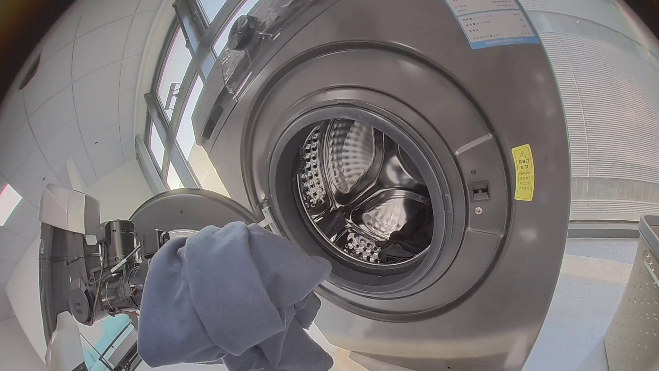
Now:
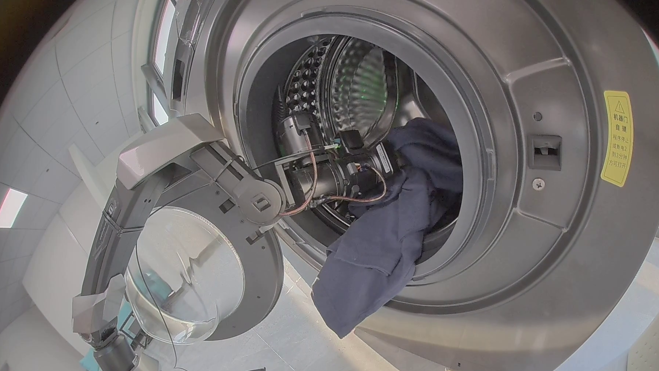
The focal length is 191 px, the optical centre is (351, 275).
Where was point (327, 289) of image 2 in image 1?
moved
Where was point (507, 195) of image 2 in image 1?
[461, 219]
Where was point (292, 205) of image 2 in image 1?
moved
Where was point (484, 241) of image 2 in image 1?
[451, 252]
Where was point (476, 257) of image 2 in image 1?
[447, 265]
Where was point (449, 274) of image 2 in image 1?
[430, 281]
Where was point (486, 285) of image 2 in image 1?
[458, 286]
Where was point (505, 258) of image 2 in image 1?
[467, 262]
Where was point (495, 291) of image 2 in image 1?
[465, 289]
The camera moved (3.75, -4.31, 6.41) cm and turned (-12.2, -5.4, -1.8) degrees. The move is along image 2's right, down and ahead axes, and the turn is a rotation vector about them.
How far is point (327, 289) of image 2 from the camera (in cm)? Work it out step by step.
Same point in image 1: it moved, so can't triangulate
Depth by eye ≈ 30.1 cm
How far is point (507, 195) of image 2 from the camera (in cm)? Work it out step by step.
Same point in image 1: (461, 219)
Lens distortion: too large to triangulate
Depth by eye ≈ 10.4 cm
